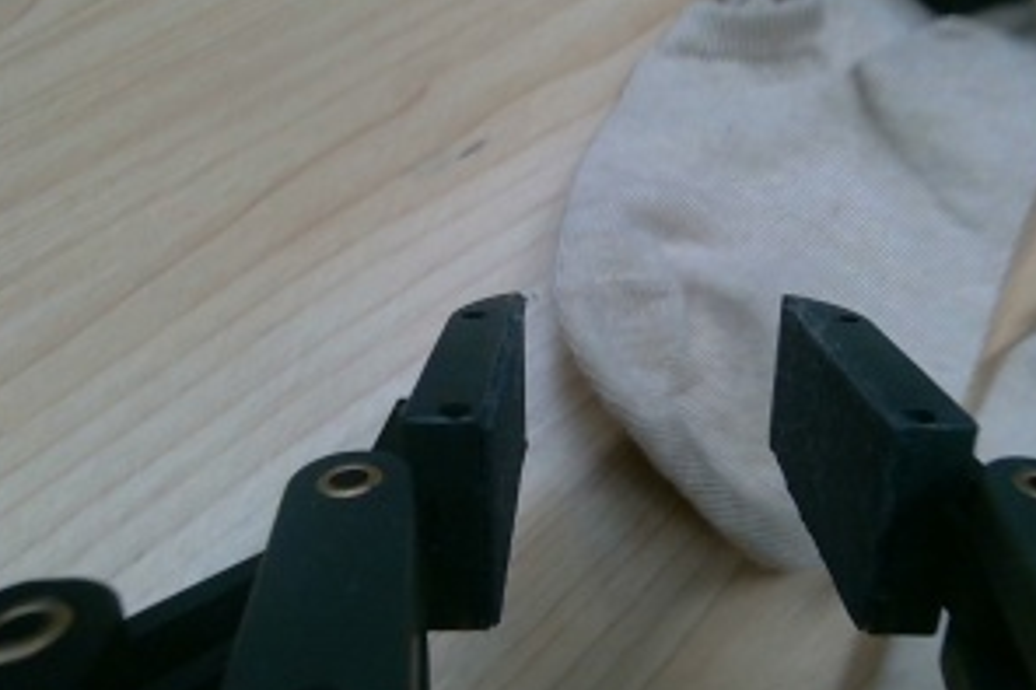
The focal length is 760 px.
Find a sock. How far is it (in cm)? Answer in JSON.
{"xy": [820, 148], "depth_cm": 15.9}
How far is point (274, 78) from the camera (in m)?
0.173
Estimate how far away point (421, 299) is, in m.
0.143
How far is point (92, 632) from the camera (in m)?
0.054
